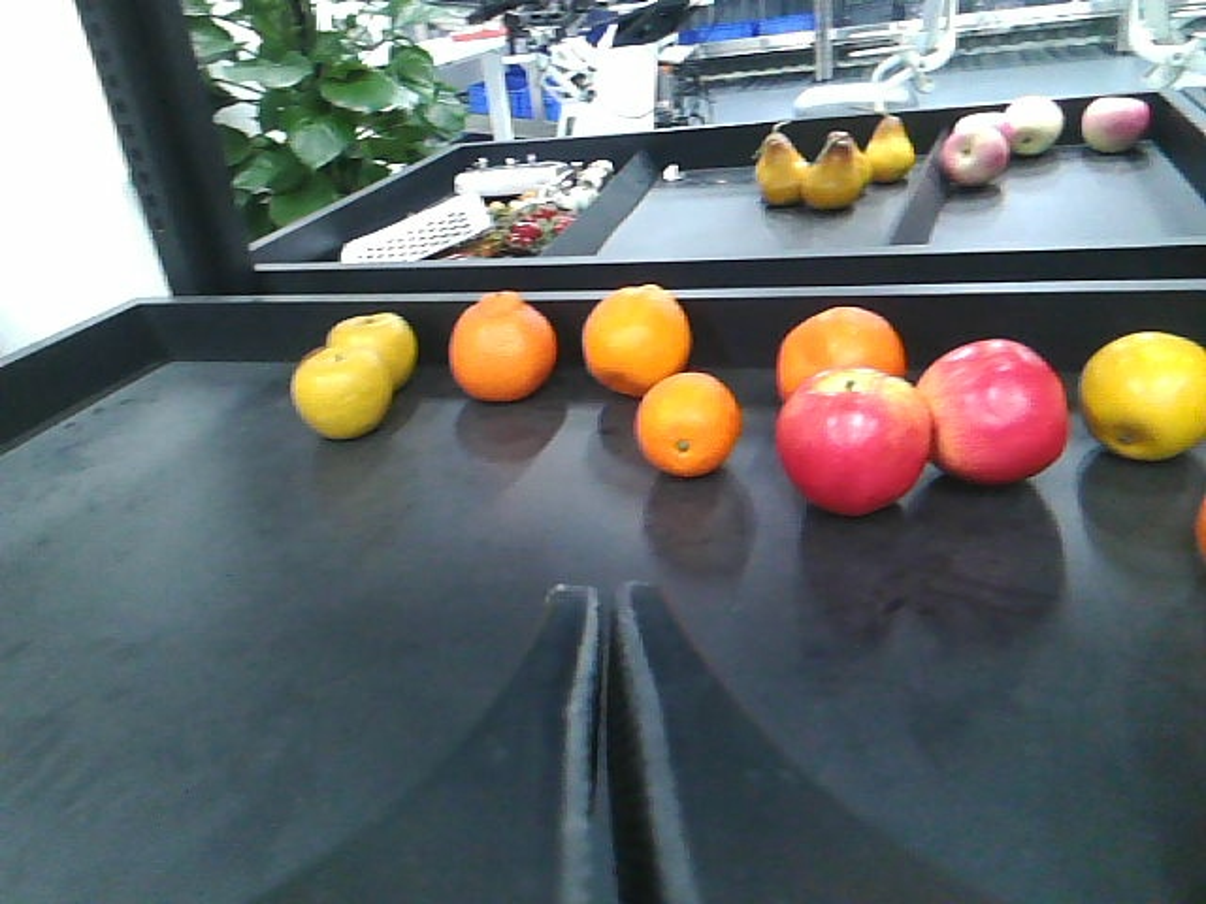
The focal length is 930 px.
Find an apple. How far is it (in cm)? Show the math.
Position in the image: (999, 400)
Edge pixels: (980, 342), (1012, 481)
Span in pixels = √((1012 - 980)² + (481 - 342)²) = 143 px
True span ≈ 9.2 cm
Distance from the camera = focal length · true span / span in pixels = 930 · 9.2 / 143 = 59.8 cm
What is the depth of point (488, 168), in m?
1.63
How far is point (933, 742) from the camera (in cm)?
43.9
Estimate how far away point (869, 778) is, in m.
0.42
